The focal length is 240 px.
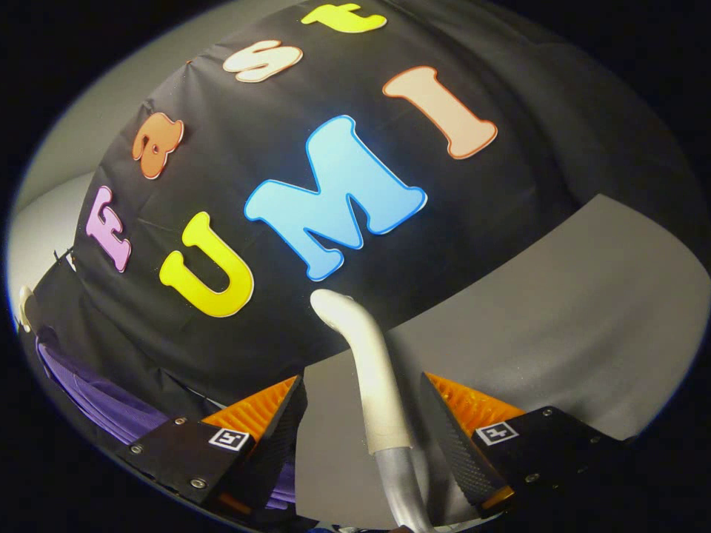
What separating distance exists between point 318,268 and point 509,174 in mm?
540

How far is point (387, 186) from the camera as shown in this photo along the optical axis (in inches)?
19.31

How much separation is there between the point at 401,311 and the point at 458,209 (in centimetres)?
33.0

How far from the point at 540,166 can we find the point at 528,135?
100mm

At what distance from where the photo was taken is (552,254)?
217mm

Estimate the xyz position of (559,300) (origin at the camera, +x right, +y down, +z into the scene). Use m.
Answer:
(0.195, 0.035, 0.168)

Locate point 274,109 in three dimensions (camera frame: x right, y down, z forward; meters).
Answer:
(-0.183, -0.409, 0.415)

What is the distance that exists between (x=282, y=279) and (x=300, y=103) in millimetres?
493

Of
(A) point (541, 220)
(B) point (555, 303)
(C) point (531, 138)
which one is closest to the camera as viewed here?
(B) point (555, 303)

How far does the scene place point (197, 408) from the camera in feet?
2.17

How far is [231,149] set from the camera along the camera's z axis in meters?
0.45

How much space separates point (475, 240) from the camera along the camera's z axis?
1.760 feet

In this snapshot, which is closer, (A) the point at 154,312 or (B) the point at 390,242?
(B) the point at 390,242

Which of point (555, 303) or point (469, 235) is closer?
point (555, 303)

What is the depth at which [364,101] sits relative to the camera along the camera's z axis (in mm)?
409

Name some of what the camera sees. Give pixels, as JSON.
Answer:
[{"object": "clothes", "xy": [99, 396]}, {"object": "garment steamer", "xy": [372, 370]}]

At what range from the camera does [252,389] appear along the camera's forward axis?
78.1 cm

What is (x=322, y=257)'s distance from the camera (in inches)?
22.16
